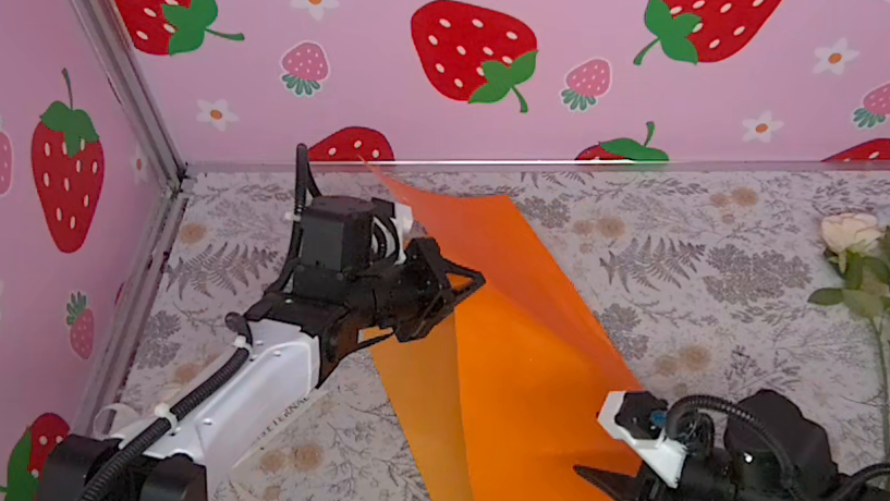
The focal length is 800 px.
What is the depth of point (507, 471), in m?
0.921
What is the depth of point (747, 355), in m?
1.026
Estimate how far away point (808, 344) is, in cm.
104.5
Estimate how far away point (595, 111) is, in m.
1.206
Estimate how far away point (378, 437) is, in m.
0.953
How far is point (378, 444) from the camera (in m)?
0.952
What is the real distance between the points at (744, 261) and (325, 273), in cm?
65.6
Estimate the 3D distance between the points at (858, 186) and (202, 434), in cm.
105.5
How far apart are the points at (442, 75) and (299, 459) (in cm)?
56.7
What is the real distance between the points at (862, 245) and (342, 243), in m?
0.751
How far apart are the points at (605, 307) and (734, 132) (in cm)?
38.1
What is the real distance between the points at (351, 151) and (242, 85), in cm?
19.2
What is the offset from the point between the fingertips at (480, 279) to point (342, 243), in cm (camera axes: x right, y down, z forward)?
-11.6, -3.9, -17.1
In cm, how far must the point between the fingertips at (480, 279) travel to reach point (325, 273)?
21.6
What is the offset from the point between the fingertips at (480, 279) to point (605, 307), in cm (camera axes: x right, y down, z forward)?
16.0, 4.7, 19.6
